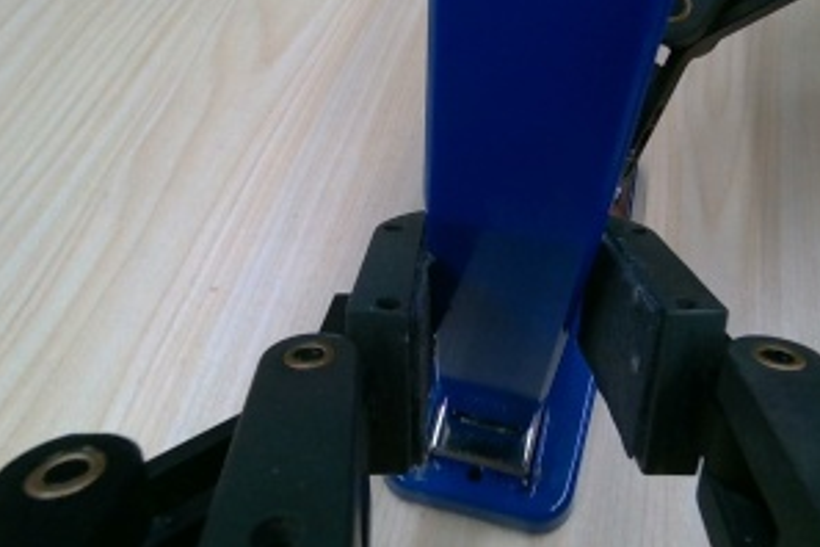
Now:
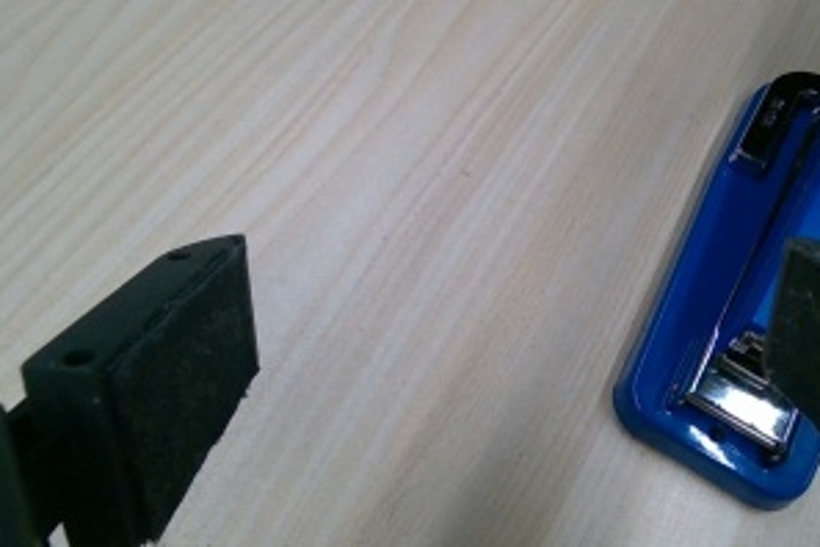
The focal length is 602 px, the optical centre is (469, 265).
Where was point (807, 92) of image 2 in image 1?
hidden
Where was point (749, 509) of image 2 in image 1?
[531, 536]
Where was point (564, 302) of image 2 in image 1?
hidden
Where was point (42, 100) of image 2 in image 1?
out of view
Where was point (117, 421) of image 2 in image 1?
on the gripper
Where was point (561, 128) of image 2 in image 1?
[303, 216]
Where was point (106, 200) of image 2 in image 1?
out of view
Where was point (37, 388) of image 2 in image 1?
on the gripper
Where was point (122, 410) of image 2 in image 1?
on the gripper
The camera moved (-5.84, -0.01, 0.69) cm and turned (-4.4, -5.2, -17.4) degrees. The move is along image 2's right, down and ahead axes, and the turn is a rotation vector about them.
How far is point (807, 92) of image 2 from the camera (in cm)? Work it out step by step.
Same point in image 1: hidden, so can't triangulate
Depth ≈ 18.7 cm
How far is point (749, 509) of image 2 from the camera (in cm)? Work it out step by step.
Same point in image 1: (531, 536)
Lens distortion: small
With the camera's turn undone = (531, 536) rotated by (4.4, 5.2, 17.4) degrees = (508, 498)
Shift in x = 508 − 749 = -241 px
Pixels from centre = 508 − 469 = 39 px
Depth = (focal length × move right − pixels from centre × move ahead) / shift = (602 × (-5.84) − 39 × 0.69) / (-241) = (-3515.68 − 26.91) / (-241) = -3542.59 / (-241) = 14.7 cm
